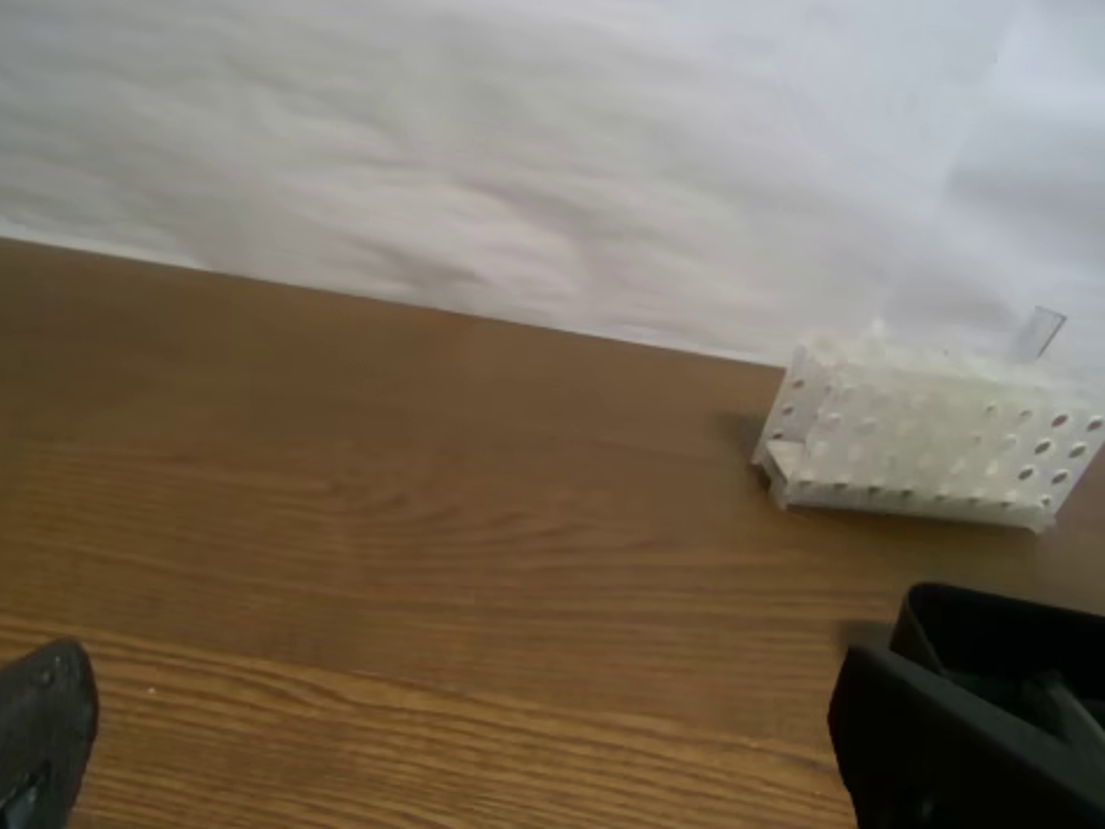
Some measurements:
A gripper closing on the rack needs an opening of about 99 millimeters.
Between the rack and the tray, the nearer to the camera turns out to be the tray.
